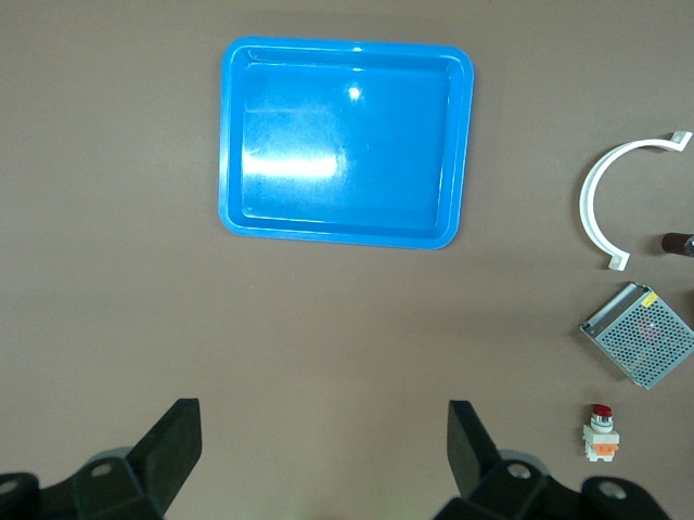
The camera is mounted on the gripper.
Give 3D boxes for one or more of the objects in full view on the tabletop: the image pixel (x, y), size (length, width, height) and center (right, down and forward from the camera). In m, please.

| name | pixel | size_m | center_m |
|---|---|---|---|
| blue plastic tray | [364, 143] | [0.329, 0.261, 0.031] | [-0.007, -0.156, 0.579] |

